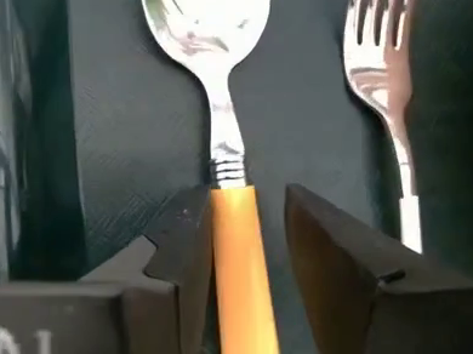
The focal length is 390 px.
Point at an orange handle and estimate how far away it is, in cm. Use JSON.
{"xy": [248, 327], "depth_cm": 9.9}
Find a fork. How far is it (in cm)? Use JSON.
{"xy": [377, 28], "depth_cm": 13.4}
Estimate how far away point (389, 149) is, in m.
0.131
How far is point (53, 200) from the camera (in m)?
0.104
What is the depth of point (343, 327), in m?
0.069
